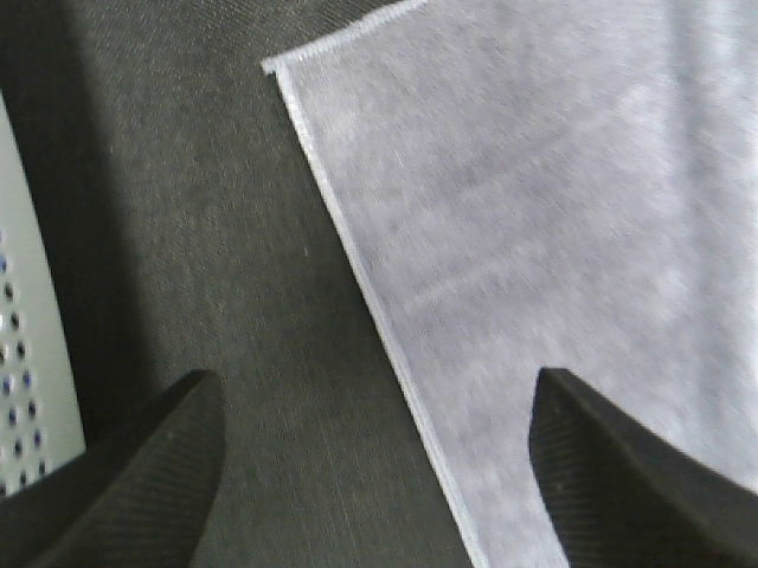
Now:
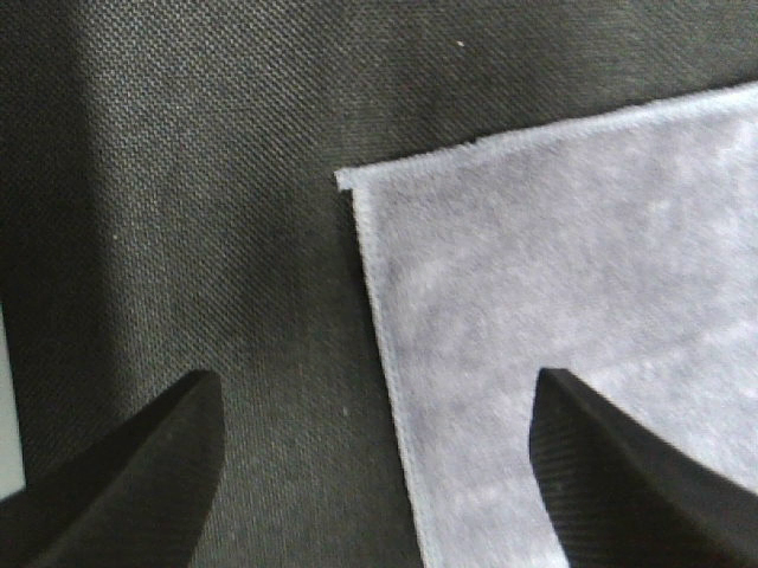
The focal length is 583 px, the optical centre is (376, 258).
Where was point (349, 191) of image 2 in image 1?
[273, 73]
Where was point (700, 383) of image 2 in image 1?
[584, 168]
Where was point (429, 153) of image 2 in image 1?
[328, 34]
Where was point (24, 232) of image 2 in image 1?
[48, 157]
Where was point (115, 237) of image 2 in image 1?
[112, 147]
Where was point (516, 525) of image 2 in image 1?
[461, 317]
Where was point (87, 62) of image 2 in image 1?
[76, 27]
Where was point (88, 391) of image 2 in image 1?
[108, 269]
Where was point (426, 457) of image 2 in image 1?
[376, 274]
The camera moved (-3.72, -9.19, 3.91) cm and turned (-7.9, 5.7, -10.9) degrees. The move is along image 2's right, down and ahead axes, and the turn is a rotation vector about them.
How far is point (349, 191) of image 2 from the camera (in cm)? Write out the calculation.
In image 1: (273, 73)
Lens distortion: small
Without the rotation = (273, 73) rotated by (7.9, -5.7, 10.9) degrees = (252, -48)
Parallax in y = -48 - 191 = -239 px
Pixels from centre = -48 - 258 = -306 px
Depth = (focal length · move down - pixels from centre · move ahead) / parallax = (583 · (-9.19) - (-306) · 3.91) / (-239) = (-5357.77 - (-1196.46)) / (-239) = -4161.31 / (-239) = 17.4 cm
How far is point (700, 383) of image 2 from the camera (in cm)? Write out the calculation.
In image 1: (584, 168)
Lens distortion: small
Without the rotation = (584, 168) rotated by (7.9, -5.7, 10.9) degrees = (546, 124)
Parallax in y = 124 - 383 = -259 px
Pixels from centre = 124 - 258 = -134 px
Depth = (focal length · move down - pixels from centre · move ahead) / parallax = (583 · (-9.19) - (-134) · 3.91) / (-259) = (-5357.77 - (-523.94)) / (-259) = -4833.83 / (-259) = 18.7 cm
